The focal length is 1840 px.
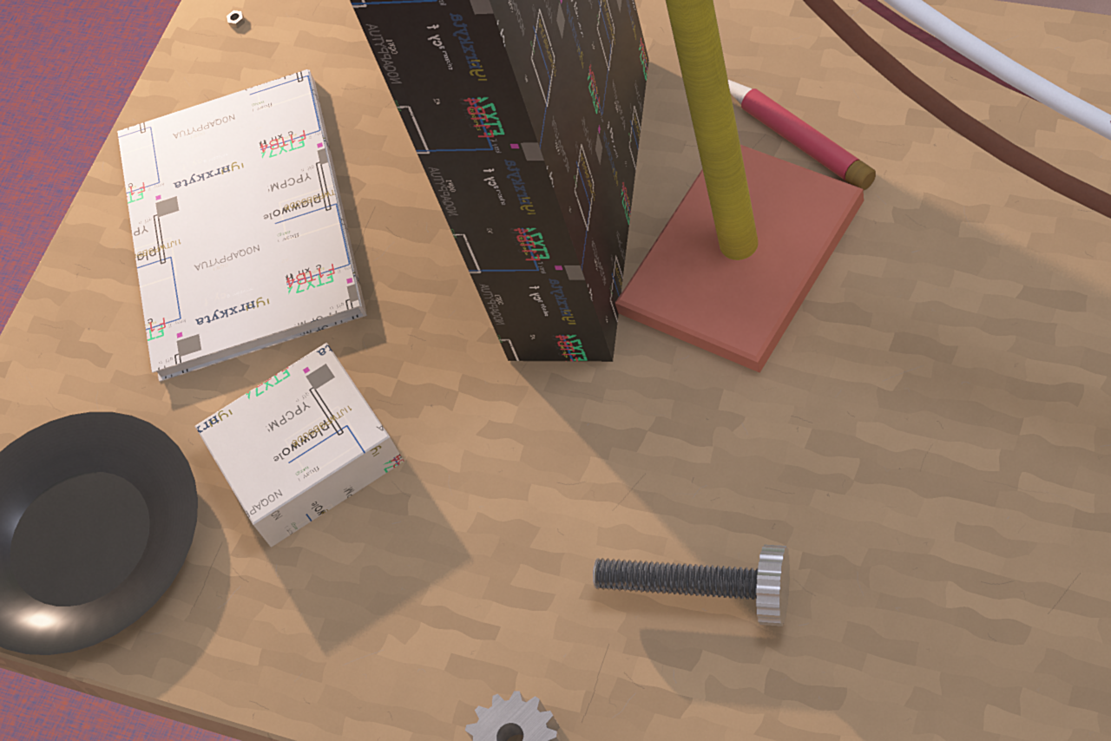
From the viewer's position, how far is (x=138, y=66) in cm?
222.4

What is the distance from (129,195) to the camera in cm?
110.0

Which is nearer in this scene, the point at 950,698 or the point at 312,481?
the point at 950,698

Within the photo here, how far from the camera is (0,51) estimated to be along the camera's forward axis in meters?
2.283

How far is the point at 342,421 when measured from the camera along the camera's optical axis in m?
0.969

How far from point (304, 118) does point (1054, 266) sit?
444 mm

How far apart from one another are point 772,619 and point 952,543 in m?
0.100

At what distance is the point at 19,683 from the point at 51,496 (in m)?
0.897

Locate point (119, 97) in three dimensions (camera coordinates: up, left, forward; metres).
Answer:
(0.327, 0.522, 2.205)

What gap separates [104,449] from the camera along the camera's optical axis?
1013mm

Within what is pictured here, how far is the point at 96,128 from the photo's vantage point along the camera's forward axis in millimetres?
2187

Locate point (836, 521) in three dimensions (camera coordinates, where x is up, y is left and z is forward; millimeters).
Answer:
(-75, -140, 917)

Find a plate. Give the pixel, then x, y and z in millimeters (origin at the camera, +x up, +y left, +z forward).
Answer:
(89, 529), at (-86, 252, 997)

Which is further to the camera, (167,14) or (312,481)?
(167,14)

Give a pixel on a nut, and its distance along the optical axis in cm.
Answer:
[233,16], 116.8 cm

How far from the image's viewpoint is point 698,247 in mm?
996

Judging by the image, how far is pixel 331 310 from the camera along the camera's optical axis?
102.8cm

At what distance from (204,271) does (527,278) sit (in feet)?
0.762
